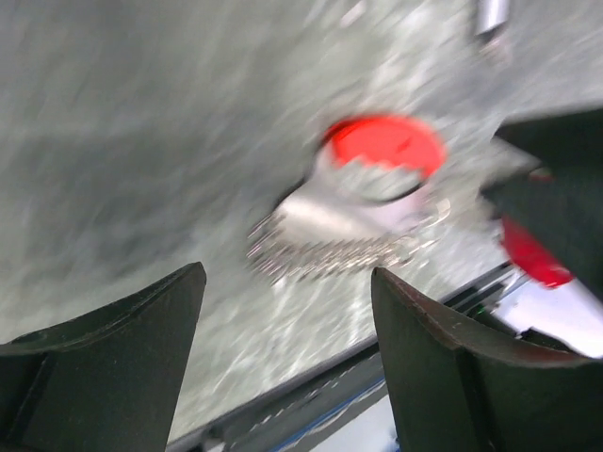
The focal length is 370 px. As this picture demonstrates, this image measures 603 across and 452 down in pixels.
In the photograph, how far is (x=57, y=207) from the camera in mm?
122

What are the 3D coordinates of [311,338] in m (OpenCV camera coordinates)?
(0.008, 0.084, 0.281)

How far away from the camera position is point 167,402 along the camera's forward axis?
4.41 inches

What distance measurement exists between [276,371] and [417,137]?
0.191 m

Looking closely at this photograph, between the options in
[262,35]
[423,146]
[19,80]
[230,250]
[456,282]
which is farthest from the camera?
[456,282]

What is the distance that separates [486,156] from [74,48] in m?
0.305

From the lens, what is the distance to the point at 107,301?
15.3 cm

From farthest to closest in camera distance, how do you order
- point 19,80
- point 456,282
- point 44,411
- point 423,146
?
point 456,282
point 423,146
point 19,80
point 44,411

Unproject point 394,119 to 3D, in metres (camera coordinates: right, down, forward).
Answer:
(0.052, -0.061, 0.204)

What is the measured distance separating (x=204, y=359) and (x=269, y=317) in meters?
0.045

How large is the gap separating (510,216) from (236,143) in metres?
0.129

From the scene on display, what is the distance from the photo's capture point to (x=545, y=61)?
0.955 feet

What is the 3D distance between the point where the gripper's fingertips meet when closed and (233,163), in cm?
5.1

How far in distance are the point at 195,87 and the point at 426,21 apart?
127 mm

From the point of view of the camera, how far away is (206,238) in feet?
0.553

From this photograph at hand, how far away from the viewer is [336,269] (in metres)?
0.253

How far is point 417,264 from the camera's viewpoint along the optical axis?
13.21 inches

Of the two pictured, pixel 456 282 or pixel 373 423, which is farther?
pixel 373 423

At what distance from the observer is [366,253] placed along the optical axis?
10.53 inches

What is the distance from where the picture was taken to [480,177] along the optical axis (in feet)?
1.072

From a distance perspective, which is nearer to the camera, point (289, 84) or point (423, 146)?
point (289, 84)

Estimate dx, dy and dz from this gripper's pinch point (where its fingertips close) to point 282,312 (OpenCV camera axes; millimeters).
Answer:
(-6, 36, 89)

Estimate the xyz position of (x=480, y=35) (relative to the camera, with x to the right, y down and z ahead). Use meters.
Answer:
(0.107, -0.115, 0.218)

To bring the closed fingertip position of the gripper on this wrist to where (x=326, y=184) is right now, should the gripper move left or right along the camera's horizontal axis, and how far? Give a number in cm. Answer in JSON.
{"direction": "right", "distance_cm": 2.0}

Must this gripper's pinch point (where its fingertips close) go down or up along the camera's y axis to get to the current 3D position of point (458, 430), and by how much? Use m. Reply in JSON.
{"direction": "down", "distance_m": 0.020}

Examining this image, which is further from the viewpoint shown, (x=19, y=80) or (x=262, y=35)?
(x=262, y=35)

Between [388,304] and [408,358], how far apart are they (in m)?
0.025
